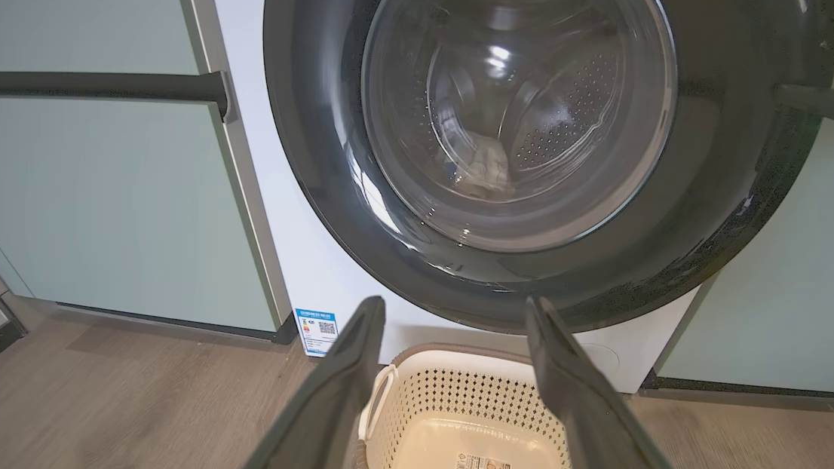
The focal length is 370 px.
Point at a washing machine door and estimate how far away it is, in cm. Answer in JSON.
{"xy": [316, 182], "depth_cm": 43.6}
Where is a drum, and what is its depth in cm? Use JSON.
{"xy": [565, 121], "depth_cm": 40.6}
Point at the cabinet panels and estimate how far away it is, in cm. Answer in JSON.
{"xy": [105, 219], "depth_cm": 54.4}
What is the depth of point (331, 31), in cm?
35.3
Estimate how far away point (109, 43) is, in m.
0.388
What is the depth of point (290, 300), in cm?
60.2
